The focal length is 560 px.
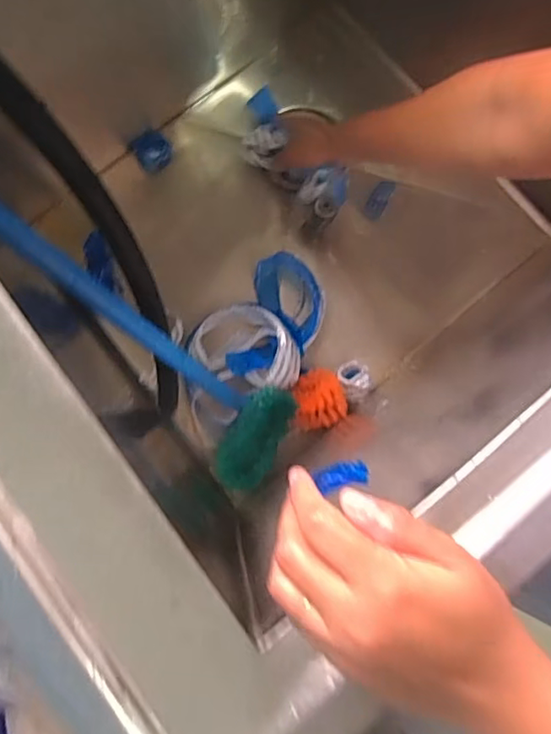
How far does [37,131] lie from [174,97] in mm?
437

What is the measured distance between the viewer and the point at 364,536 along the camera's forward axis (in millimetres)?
289

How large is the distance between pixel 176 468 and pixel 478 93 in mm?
454

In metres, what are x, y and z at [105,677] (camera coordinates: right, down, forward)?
(-0.092, 0.154, 0.311)

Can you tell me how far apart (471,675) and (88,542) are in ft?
0.632

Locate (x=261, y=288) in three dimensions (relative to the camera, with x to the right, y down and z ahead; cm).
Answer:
(-2.2, -10.4, 68.0)

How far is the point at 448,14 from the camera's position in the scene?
29.04 inches

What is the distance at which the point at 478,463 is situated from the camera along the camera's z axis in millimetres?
337

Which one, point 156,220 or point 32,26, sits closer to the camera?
point 32,26

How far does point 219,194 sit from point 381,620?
1.786 feet

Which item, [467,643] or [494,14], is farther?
[494,14]

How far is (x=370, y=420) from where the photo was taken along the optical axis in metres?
0.622

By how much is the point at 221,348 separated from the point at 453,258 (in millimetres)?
324

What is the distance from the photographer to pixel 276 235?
703 mm

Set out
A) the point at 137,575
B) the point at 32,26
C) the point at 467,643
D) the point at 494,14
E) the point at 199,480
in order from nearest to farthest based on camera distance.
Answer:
the point at 467,643
the point at 137,575
the point at 32,26
the point at 199,480
the point at 494,14

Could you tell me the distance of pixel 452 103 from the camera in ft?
1.453

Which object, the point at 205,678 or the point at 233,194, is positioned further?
the point at 233,194

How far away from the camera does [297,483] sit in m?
0.315

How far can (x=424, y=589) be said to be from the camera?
0.279m

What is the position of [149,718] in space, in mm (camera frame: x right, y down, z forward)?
(-68, 173, 314)

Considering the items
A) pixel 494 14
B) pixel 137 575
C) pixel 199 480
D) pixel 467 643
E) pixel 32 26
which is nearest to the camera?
pixel 467 643

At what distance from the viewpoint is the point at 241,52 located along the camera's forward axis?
2.220ft

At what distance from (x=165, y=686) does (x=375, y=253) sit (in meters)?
0.542
